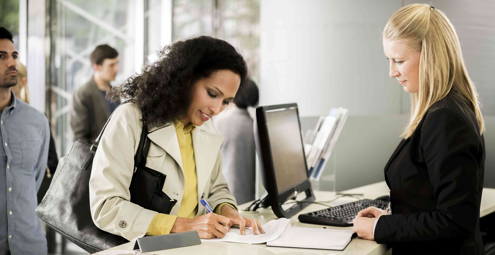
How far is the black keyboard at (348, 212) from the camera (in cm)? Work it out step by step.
Edge pixels: (301, 222), (388, 201)
Actual size ≈ 35.9 cm
Size in pixels = sqrt((388 - 301)^2 + (222 - 201)^2) = 89 px
Focal length ≈ 420 px
Distance from the camera = focal length * actual size / size in pixels = 420 * 35.9 / 89 = 169.4 cm
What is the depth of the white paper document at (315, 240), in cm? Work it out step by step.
Edge pixels: (267, 242), (346, 246)
Actual size ≈ 25.3 cm
Size in pixels = sqrt((346 - 267)^2 + (246 - 242)^2) = 79 px
Distance from the camera = focal length * actual size / size in pixels = 420 * 25.3 / 79 = 134.5 cm
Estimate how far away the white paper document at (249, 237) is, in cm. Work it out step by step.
Edge pixels: (201, 241), (290, 224)
Actual size ≈ 30.2 cm
Size in pixels = sqrt((290 - 201)^2 + (241 - 224)^2) = 91 px
Distance from the camera = focal length * actual size / size in pixels = 420 * 30.2 / 91 = 139.4 cm
